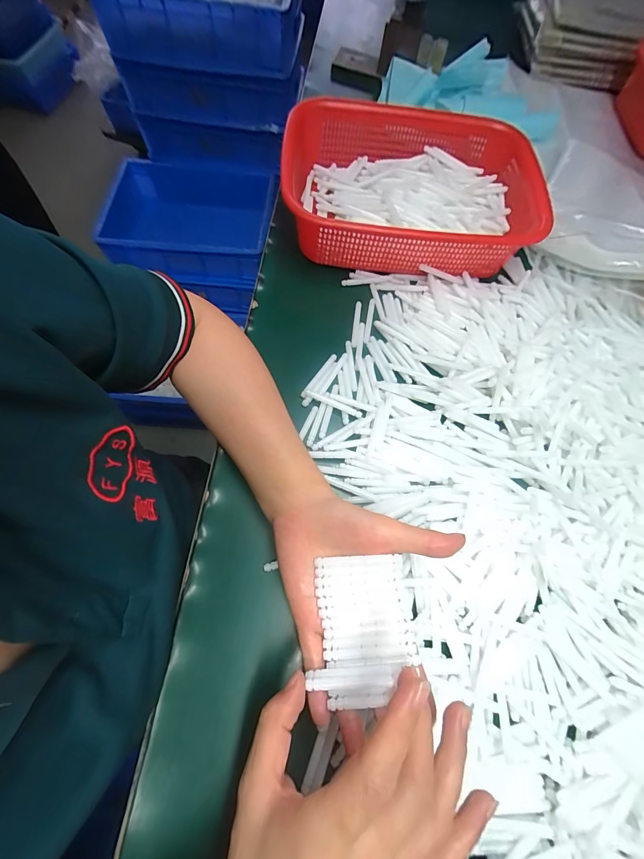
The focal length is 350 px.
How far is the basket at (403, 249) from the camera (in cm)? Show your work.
Edges: (279, 175), (553, 210)
Real size: about 32.6 cm
Size in pixels = sqrt((553 - 279)^2 + (210 - 175)^2) = 276 px
Depth = focal length * real size / size in pixels = 350 * 32.6 / 276 = 41.3 cm
